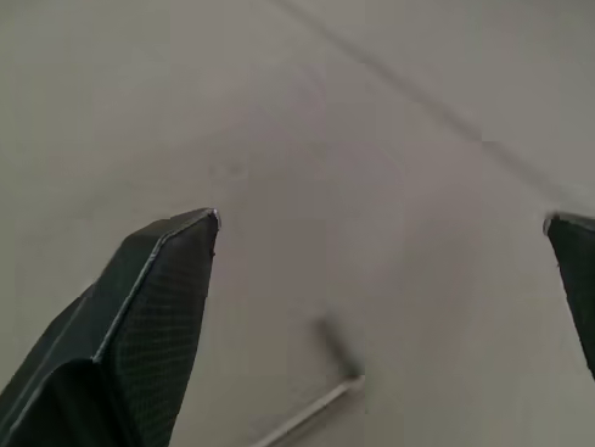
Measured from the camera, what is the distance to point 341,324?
156 mm

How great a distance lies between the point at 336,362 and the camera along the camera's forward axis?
0.496ft

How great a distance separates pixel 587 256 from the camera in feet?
0.274

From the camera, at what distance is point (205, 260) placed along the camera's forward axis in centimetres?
9.4

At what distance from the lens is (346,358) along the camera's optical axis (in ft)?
0.498

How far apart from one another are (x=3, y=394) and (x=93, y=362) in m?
0.010

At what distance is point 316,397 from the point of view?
145 mm

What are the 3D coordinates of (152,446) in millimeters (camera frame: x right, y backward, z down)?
(-20, -70, 31)

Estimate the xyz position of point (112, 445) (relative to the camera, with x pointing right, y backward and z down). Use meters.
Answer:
(-0.024, -0.065, 0.029)

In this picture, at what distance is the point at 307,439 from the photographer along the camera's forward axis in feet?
0.456

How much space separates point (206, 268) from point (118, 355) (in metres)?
0.034

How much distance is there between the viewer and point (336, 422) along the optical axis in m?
0.143

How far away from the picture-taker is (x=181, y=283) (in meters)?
0.080

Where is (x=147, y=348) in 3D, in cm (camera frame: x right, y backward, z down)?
(-2.1, -6.8, 1.7)
